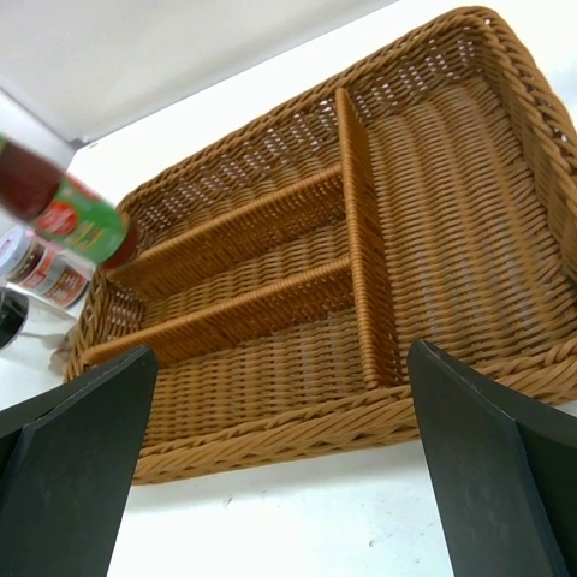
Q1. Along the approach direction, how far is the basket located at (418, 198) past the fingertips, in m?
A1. ~0.194 metres

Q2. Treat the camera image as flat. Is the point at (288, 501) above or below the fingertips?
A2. below

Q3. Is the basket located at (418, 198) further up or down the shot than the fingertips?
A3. up

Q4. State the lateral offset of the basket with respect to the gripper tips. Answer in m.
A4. right 0.096 metres

